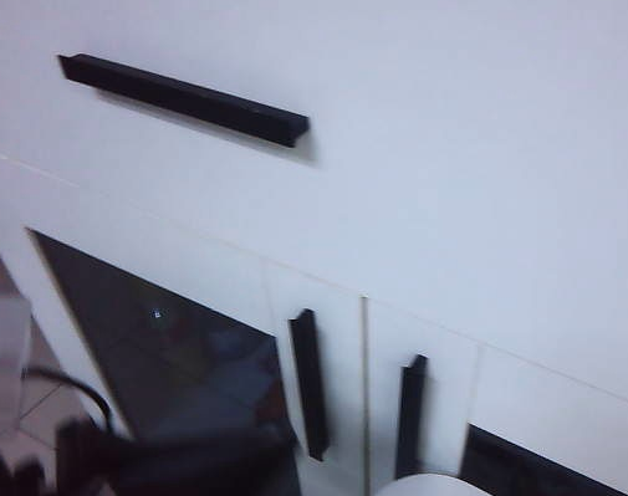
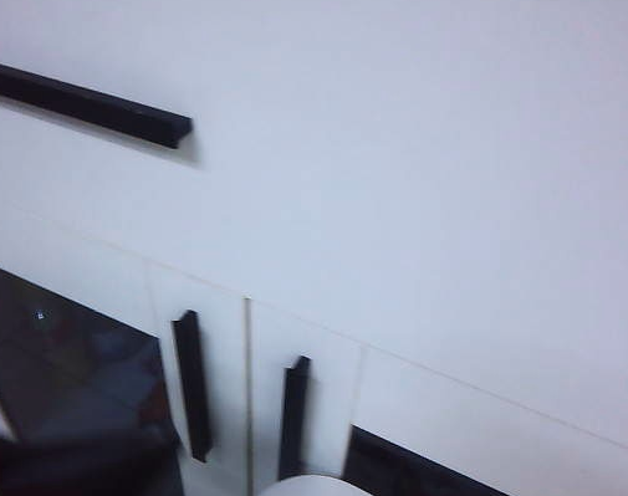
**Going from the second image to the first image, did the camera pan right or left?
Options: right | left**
left

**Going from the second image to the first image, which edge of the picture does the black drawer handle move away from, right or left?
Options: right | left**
left

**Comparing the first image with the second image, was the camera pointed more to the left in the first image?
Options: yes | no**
yes

